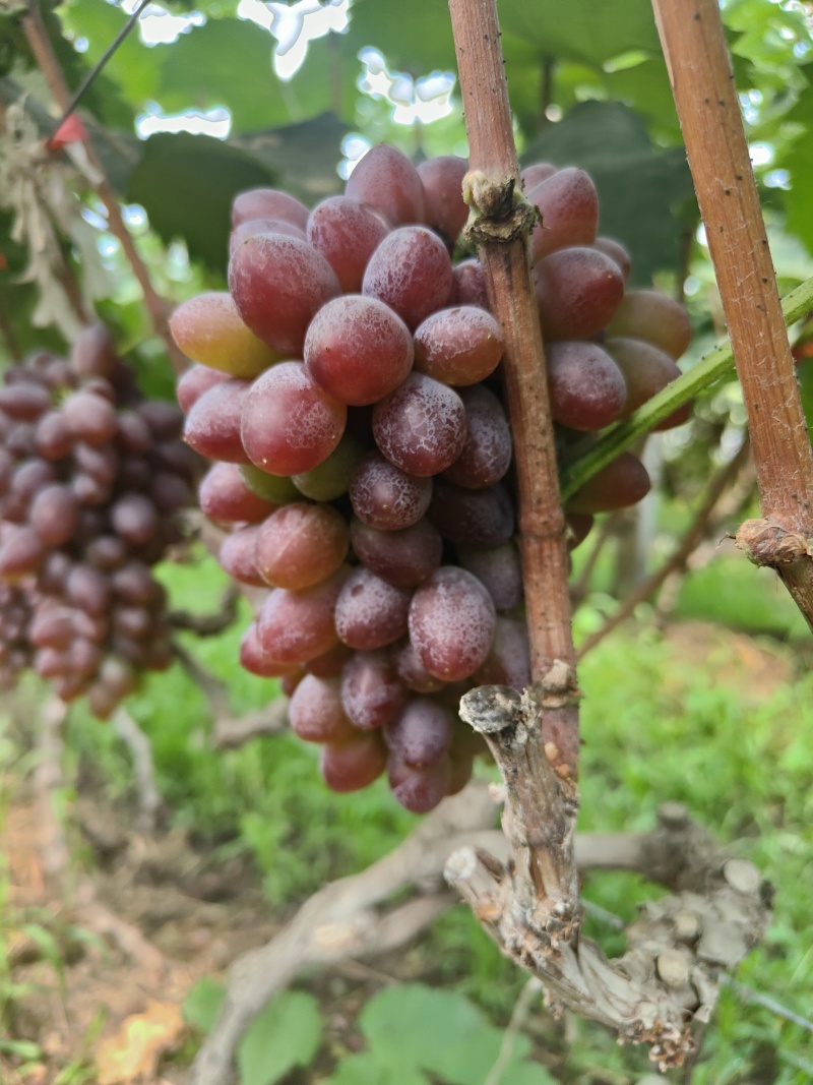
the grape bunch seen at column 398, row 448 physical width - 12.6 centimeters
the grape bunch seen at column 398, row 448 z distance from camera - 25.5 centimeters
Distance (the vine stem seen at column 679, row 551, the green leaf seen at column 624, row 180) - 17.8 centimeters
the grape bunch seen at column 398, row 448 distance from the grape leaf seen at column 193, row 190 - 22.8 centimeters
